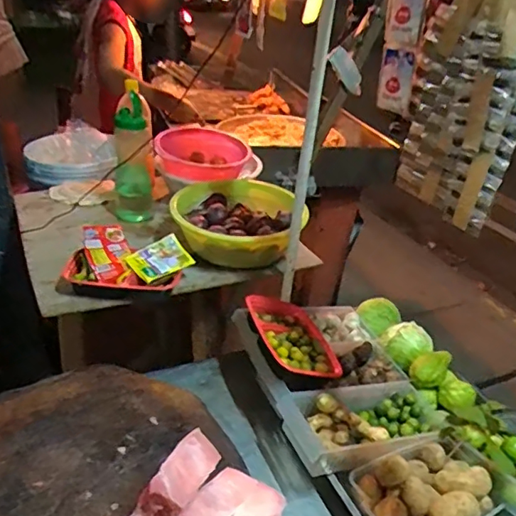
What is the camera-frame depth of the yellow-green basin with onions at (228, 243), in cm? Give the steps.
Edges: (168, 208), (293, 208)
True size across the view ≈ 28.0 cm
Apparent size = 293 − 168 = 125 px
Focal length ≈ 540 px
Distance = focal length × true size / apparent size = 540 × 28.0 / 125 = 121.0 cm
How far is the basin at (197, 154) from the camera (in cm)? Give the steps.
Edges: (156, 156), (252, 150)
True size across the view ≈ 24.7 cm
Apparent size = √((252 − 156)² + (156 − 150)²) = 96 px
Distance = focal length × true size / apparent size = 540 × 24.7 / 96 = 138.9 cm
